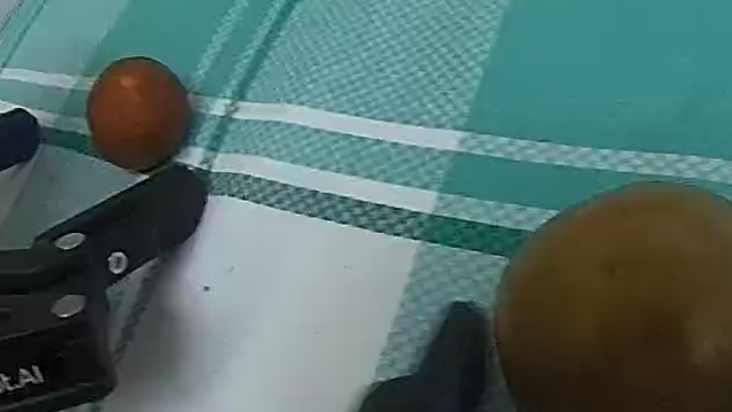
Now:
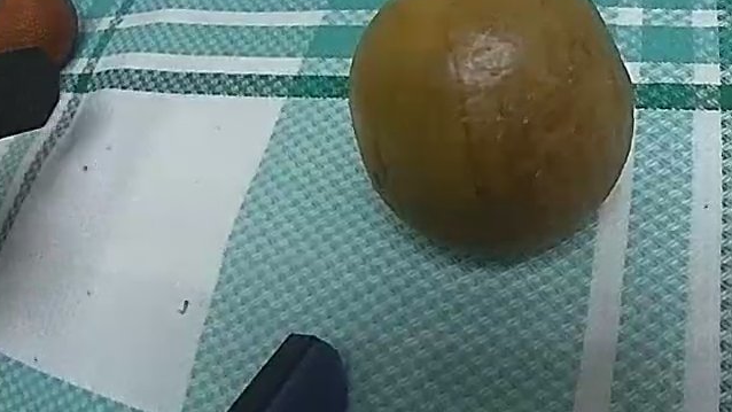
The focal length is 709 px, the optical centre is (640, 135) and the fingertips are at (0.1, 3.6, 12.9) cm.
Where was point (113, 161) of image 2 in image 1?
[234, 287]
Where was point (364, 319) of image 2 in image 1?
out of view
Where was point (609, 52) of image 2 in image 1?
out of view
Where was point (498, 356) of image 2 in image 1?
out of view
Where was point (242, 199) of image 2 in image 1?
[376, 361]
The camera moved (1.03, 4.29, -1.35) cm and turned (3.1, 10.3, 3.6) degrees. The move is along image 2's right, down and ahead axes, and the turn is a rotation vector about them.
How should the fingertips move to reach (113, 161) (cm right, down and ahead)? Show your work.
Match in image 1: (234, 287)
Lens distortion: too large to triangulate
Depth by eye: about 13.6 cm
Right of the camera: about -12.7 cm
Down from the camera: about 0.6 cm
From the fingertips = (right, down, depth) - fingertips = (-12.7, 0.6, 13.6) - (0.1, 3.6, 12.9) = (-12.8, -3.0, 0.7) cm
Between the fingers? no
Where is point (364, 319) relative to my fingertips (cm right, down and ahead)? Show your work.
Match in image 1: out of view, so can't triangulate
Depth by eye: about 11.5 cm
Right of the camera: about -4.9 cm
Down from the camera: about 3.2 cm
From the fingertips = (right, down, depth) - fingertips = (-4.9, 3.2, 11.5) - (0.1, 3.6, 12.9) = (-5.0, -0.4, -1.4) cm
Between the fingers? maybe
